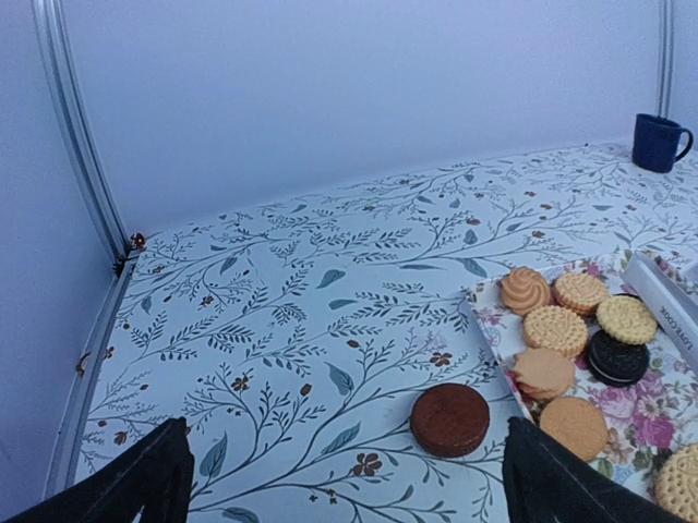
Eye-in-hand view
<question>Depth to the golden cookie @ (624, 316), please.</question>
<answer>about 8.1 inches</answer>
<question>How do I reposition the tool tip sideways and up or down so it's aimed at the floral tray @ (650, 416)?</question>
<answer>right by 7.3 inches and down by 2.8 inches</answer>
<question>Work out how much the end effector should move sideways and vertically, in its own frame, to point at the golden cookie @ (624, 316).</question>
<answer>right by 7.6 inches and down by 1.5 inches</answer>
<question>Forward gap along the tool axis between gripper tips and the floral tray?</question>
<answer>about 1.6 inches</answer>
